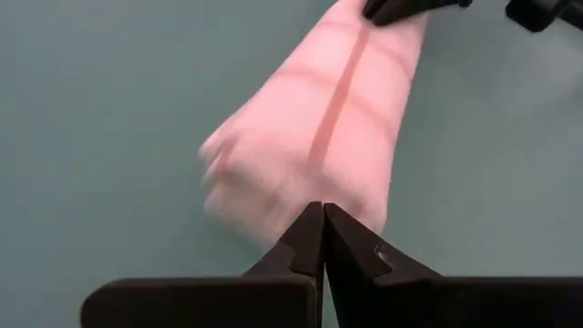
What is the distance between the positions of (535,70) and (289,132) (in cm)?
33.5

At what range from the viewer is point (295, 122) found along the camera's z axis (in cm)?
12.4

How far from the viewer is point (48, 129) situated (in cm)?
12.7

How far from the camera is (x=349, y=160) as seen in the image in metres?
0.119

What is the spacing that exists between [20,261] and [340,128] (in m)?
0.127

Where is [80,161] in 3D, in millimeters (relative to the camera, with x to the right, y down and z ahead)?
(-91, -2, 124)

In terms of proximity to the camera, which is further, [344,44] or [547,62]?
[547,62]

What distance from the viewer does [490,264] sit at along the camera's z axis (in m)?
0.160

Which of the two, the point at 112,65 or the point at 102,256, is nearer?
the point at 102,256

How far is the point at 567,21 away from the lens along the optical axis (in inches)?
17.23

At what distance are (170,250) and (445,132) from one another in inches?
7.65

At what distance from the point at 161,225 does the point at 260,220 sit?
0.146 ft

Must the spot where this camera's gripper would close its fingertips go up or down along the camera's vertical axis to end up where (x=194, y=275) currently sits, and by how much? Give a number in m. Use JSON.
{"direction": "down", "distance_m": 0.025}

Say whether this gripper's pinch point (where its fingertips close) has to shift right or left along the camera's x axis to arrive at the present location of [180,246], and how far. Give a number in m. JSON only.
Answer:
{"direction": "left", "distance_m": 0.057}

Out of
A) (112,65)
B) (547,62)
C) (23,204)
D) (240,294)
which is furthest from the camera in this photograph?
(547,62)

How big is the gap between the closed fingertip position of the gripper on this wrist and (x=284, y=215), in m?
0.014

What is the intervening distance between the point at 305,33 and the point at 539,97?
0.238 meters

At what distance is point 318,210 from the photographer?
98mm

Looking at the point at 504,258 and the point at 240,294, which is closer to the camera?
the point at 240,294

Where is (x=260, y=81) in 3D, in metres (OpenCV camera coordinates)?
(-0.021, -0.054, 0.185)

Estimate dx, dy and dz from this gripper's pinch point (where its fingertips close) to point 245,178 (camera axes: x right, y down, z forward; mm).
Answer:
(-29, -15, 4)

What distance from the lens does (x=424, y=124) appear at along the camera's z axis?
0.690 feet

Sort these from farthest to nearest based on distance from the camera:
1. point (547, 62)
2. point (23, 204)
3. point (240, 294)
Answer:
1. point (547, 62)
2. point (23, 204)
3. point (240, 294)

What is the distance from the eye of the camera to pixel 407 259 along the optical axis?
2.57 inches

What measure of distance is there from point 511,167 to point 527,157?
0.026m

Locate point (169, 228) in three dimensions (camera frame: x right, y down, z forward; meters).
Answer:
(-0.053, 0.026, 0.125)

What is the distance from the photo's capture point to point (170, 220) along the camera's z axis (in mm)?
126
